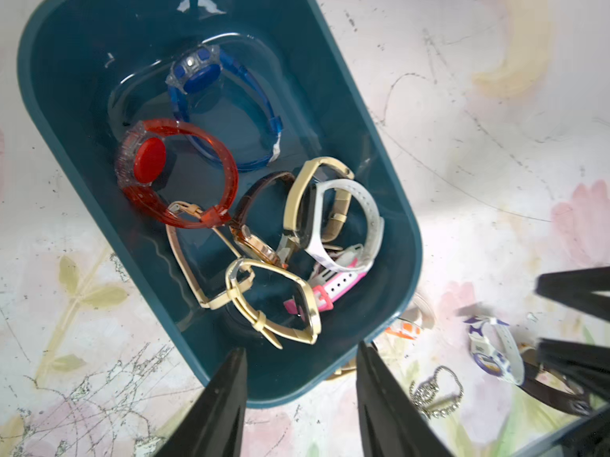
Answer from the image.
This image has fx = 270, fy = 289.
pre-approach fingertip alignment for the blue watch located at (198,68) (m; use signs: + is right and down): (-0.067, -0.089)
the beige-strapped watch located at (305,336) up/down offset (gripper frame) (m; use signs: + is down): 0.062
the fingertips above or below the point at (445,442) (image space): above
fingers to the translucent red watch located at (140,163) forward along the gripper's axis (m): 0.098
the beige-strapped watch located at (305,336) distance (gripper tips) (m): 0.088
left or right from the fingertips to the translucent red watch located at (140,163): left
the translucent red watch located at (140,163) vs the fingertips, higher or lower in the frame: higher
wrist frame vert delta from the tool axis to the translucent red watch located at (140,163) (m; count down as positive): -0.040
